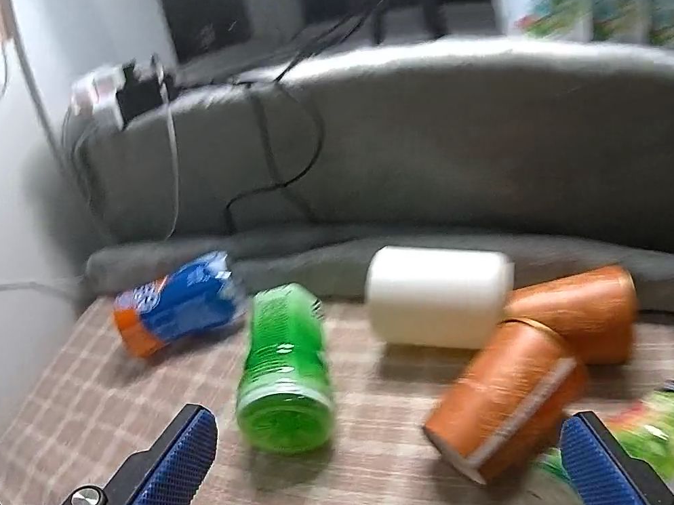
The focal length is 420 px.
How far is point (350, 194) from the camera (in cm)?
36.4
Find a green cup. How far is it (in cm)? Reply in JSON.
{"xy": [283, 365], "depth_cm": 25.1}
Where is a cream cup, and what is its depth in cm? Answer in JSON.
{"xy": [436, 294], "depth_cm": 27.8}
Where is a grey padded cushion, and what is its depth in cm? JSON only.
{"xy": [484, 138], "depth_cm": 30.0}
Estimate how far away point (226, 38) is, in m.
0.888
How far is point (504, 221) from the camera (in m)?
0.341
